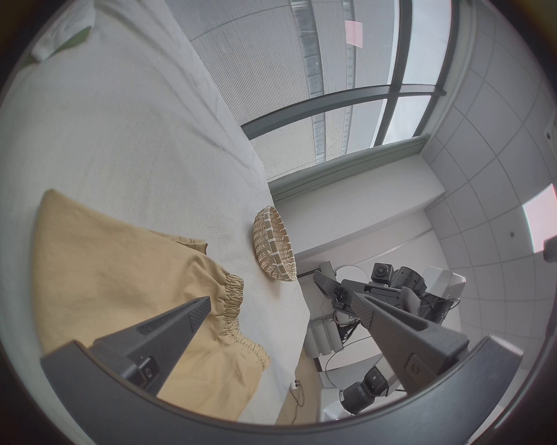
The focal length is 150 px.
Question: The spot at pixel <303, 161> or the spot at pixel <256, 134>, farther from camera?
Answer: spot at pixel <303, 161>

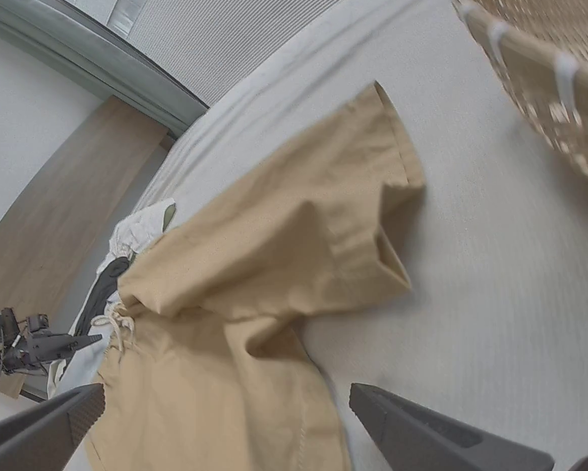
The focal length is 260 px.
Question: The spot at pixel <391, 279> or the spot at pixel <176, 154>, farther from camera?
Answer: spot at pixel <176, 154>

